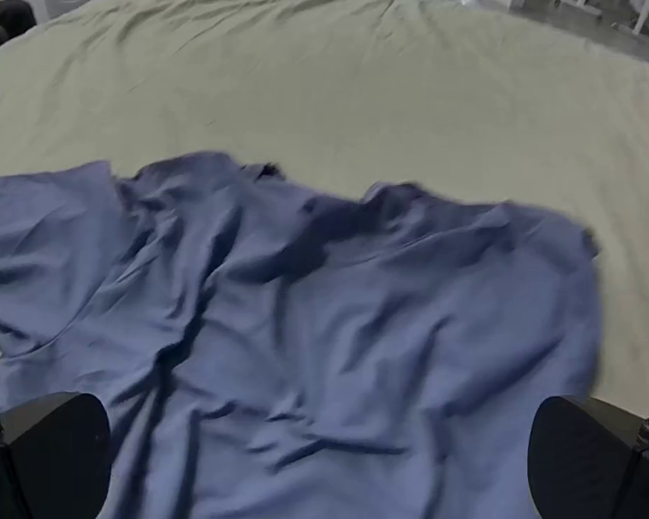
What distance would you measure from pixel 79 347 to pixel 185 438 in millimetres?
90

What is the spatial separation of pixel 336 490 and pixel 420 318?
117 millimetres

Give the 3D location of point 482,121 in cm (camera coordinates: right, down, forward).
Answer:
(18.6, -15.8, 43.2)

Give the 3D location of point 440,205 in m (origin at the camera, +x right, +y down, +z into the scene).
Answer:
(0.094, -0.042, 0.316)

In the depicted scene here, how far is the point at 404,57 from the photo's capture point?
52.9cm

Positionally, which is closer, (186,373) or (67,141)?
(186,373)

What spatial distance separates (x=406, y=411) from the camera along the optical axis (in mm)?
223

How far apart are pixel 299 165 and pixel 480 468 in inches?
11.09

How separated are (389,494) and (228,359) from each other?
0.120m

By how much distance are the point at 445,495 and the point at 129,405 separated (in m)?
0.182

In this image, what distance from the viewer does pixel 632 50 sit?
7.445ft

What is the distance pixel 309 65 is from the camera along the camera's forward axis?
0.490 meters

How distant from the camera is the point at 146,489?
0.186m

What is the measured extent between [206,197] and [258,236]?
5.7cm

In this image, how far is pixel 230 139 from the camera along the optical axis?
14.83 inches

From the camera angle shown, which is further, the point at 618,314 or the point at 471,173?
the point at 471,173

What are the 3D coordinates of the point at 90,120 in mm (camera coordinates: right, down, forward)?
(-265, -149, 388)

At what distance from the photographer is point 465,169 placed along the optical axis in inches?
14.66

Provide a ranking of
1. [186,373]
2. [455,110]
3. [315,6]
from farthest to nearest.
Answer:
[315,6] > [455,110] > [186,373]

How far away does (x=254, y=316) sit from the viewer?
0.250 metres

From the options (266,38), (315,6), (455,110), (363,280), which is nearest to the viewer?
(363,280)

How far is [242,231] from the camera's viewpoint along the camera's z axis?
0.279 m

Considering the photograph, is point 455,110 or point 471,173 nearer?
point 471,173
